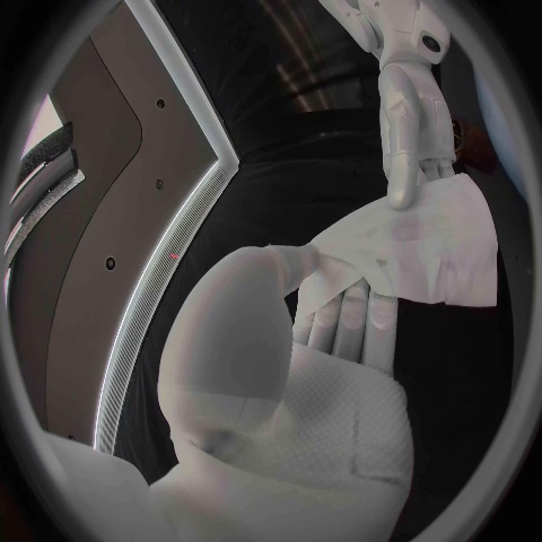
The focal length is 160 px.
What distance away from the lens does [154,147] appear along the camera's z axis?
78.6cm

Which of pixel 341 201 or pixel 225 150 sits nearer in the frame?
pixel 341 201

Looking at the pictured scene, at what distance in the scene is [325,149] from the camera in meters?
0.918

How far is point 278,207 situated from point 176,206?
2.725 feet

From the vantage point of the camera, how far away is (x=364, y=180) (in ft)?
2.281

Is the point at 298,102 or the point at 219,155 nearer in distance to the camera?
the point at 298,102

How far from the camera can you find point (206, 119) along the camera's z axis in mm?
1027

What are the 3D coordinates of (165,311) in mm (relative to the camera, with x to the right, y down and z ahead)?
(-810, 239, 981)

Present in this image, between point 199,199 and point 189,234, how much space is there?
0.258 metres

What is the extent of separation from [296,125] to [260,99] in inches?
13.36

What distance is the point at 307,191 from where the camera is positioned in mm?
849

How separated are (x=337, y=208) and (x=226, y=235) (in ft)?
2.329

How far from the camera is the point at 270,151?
1218 mm

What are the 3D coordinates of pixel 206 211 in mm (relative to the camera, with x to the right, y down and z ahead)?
(-586, -418, 1238)

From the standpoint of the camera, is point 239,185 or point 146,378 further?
point 239,185

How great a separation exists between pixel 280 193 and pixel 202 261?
648mm

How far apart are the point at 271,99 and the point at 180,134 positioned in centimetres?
75.2

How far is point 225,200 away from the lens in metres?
1.239

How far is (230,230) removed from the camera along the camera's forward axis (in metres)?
1.014

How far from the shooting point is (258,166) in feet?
4.135

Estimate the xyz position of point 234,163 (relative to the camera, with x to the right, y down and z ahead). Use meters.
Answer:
(-0.386, -0.864, 1.366)
